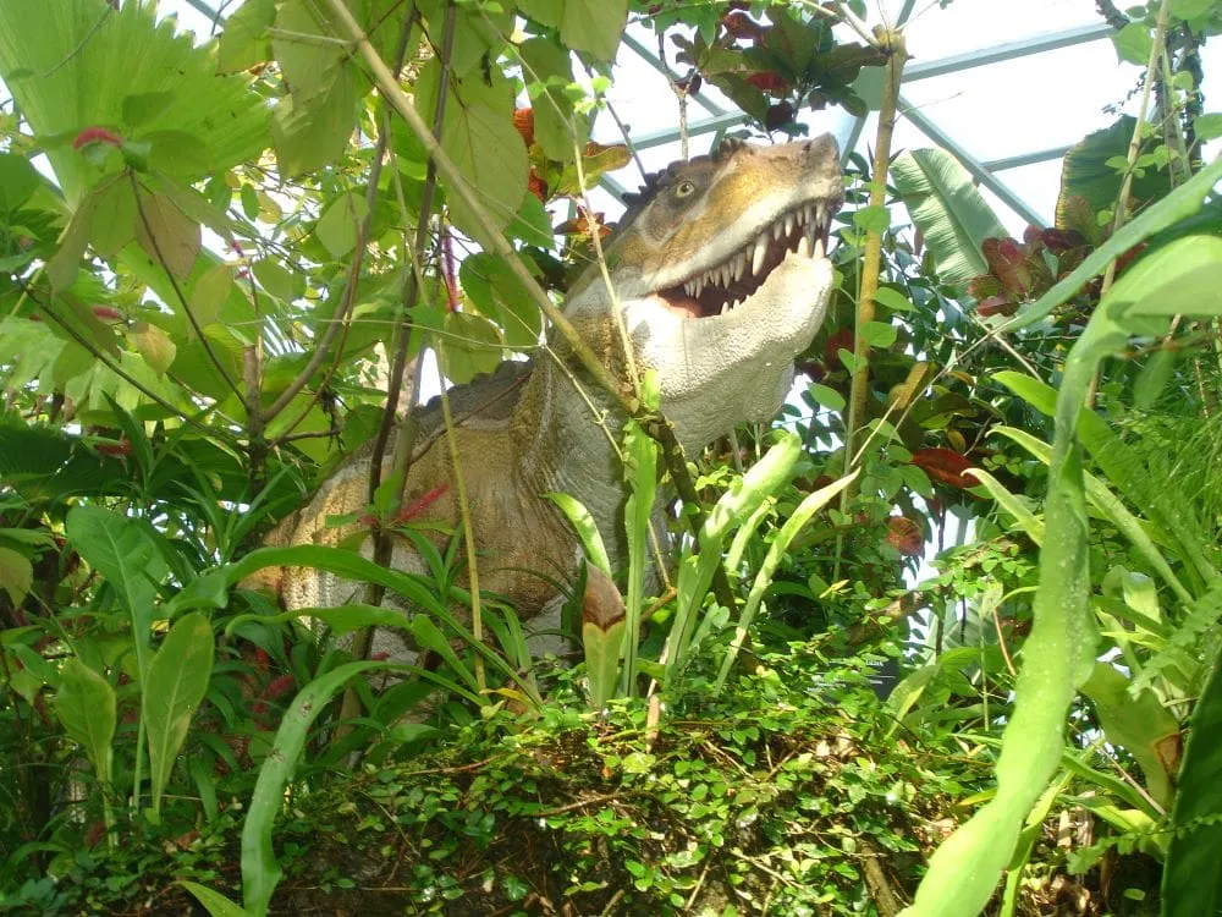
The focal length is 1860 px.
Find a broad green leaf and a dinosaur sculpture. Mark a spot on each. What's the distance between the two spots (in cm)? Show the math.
Broad green leaf: pixel (637, 523), depth ≈ 319.9 cm
Dinosaur sculpture: pixel (681, 322), depth ≈ 352.4 cm
Difference across the image ≈ 38.0 cm
Depth difference = 352.4 − 319.9 = 32.5 cm
Distance = √(difference across the image² + depth difference²) = √(38.0² + 32.5²) = 50.0 cm
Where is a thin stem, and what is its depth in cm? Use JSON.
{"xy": [874, 250], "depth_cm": 420.3}
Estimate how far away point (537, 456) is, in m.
3.783
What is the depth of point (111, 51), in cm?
362.5
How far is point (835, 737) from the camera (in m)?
3.009
